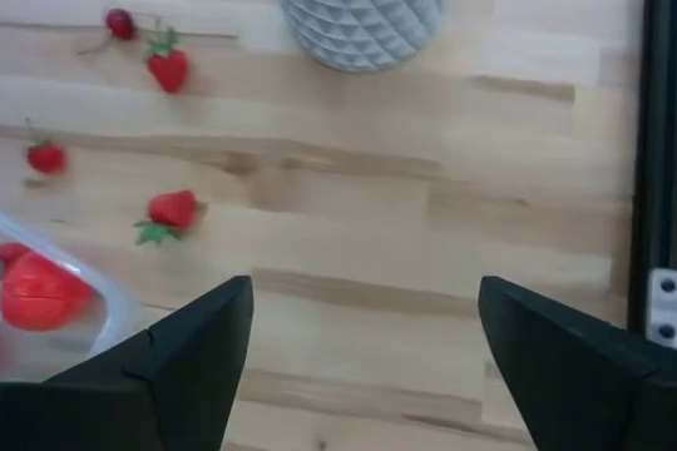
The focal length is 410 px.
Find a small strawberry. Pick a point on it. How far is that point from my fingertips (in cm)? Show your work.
Where the fingertips would meet: pixel (378, 293), depth ≈ 10.9 cm
Small strawberry: pixel (167, 60), depth ≈ 31.9 cm
Ahead = object depth − fingertip depth = 31.9 − 10.9 = 21.0 cm
Right of the fingertips ≈ -14.5 cm
Down from the fingertips ≈ -14.7 cm
Distance = √(ahead² + right² + down²) = √(21.0² + (-14.5)² + (-14.7)²) = 29.5 cm
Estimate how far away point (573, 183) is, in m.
0.308
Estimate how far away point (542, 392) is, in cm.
8.3
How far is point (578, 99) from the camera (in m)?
0.317
